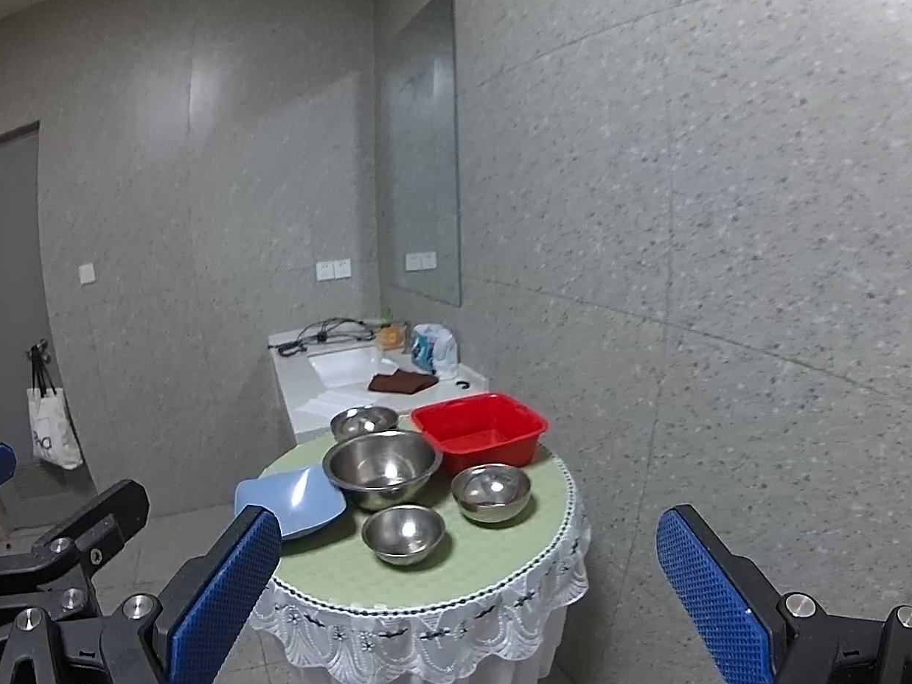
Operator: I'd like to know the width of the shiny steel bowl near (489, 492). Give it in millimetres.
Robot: 121 mm wide.
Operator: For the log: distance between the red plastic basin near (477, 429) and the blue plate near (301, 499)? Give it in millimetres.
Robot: 422 mm or so.
